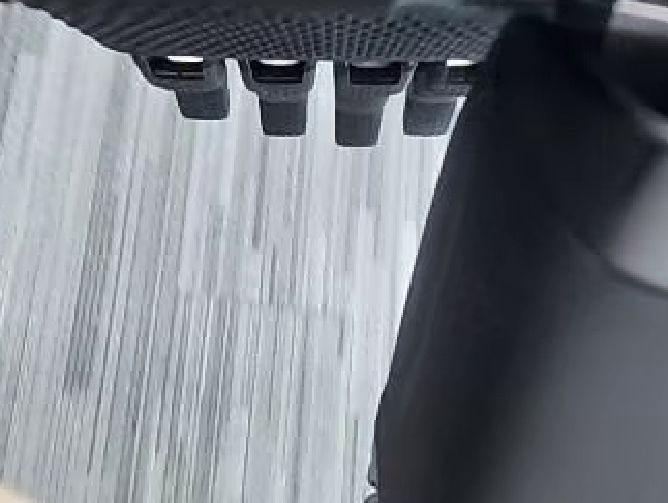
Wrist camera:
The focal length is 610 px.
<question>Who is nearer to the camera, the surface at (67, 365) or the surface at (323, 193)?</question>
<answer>the surface at (67, 365)</answer>
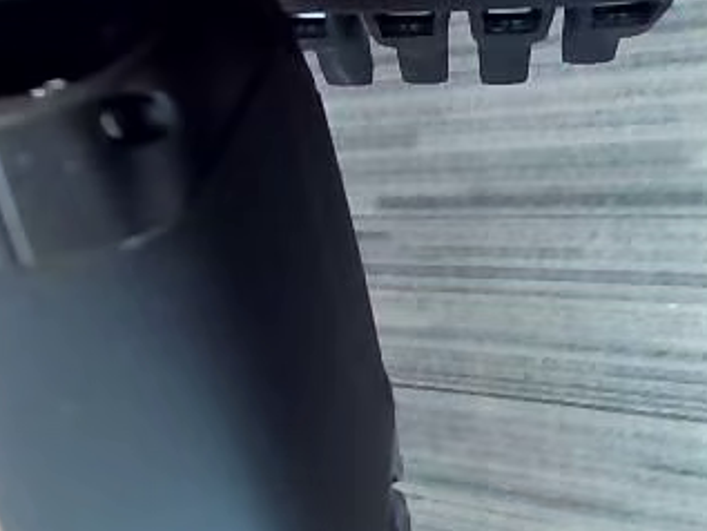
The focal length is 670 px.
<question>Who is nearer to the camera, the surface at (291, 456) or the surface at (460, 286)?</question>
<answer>the surface at (291, 456)</answer>
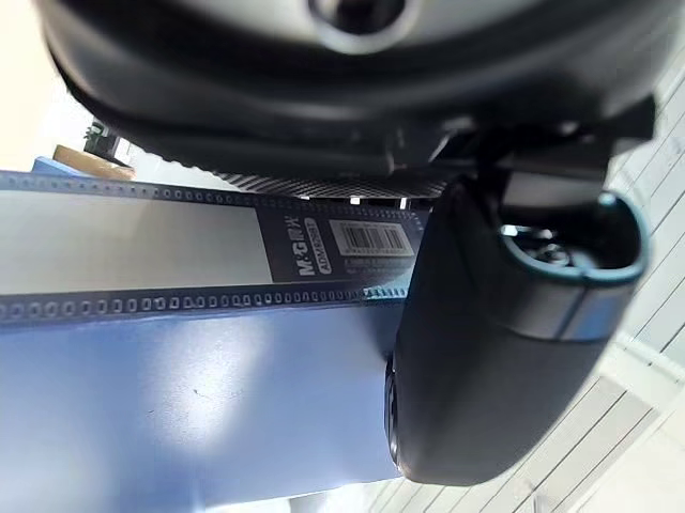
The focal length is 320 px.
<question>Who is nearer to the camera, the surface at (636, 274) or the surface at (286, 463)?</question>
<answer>the surface at (636, 274)</answer>
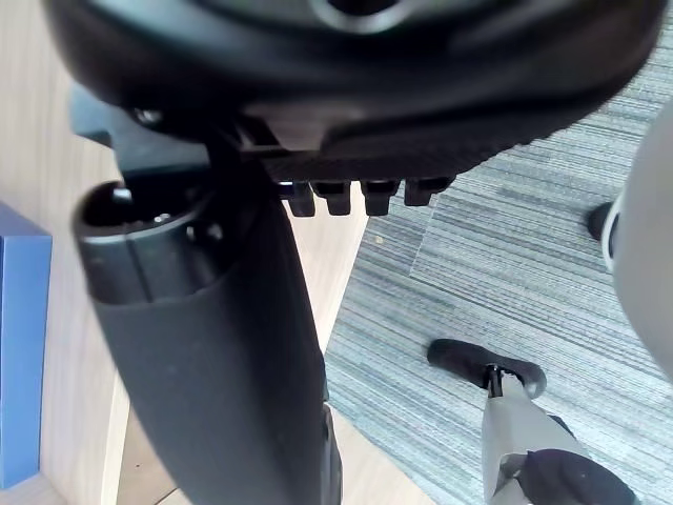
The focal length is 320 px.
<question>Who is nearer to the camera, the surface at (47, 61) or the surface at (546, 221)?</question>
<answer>the surface at (47, 61)</answer>
